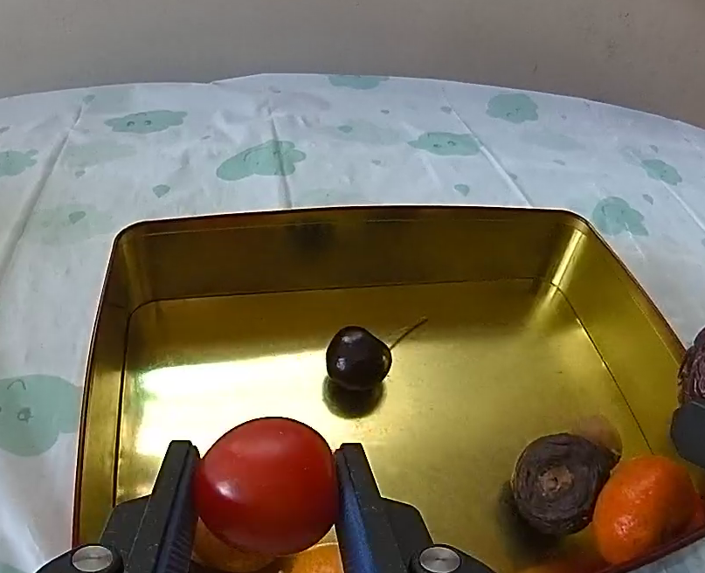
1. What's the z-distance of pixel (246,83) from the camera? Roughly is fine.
47 centimetres.
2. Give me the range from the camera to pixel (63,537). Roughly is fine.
16 centimetres.
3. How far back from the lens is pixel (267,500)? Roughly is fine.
10 centimetres.
